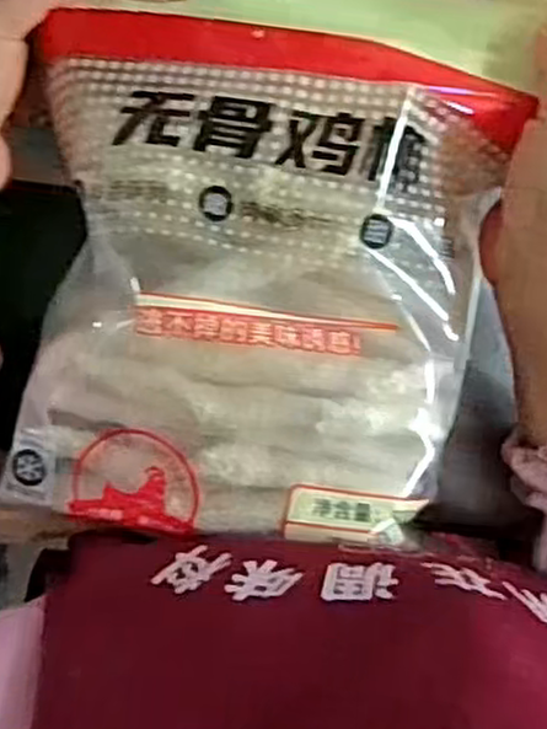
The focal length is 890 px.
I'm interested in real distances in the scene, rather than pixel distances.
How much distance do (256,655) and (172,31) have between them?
0.961 ft

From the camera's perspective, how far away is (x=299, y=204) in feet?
1.201

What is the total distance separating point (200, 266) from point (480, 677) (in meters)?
0.201

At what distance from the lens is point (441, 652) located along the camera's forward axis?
0.264 m

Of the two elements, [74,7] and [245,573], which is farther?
[74,7]

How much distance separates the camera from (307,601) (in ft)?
1.001

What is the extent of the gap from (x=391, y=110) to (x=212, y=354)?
125 millimetres

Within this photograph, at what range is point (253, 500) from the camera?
36.8 cm

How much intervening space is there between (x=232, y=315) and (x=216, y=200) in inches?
1.90

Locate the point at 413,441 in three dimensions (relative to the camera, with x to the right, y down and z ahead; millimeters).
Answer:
(62, 34, 386)

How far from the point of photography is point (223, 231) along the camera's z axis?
36.9 centimetres

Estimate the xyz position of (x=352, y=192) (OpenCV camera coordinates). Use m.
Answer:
(0.032, -0.070, 0.364)

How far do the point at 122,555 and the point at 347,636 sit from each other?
0.419 feet

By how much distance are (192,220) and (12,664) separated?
7.24 inches

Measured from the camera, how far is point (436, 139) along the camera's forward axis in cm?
38.5

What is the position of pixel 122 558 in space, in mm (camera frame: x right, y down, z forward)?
(-63, 81, 370)

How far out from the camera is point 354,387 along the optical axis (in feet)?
1.208

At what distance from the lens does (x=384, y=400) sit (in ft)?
1.218

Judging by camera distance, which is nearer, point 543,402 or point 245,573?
point 245,573

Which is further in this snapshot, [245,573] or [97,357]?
[97,357]

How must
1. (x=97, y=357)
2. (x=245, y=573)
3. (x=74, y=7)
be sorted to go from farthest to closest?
(x=74, y=7), (x=97, y=357), (x=245, y=573)

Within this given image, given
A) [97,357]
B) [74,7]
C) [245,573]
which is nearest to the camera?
[245,573]

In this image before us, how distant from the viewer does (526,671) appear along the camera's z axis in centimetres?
26.6
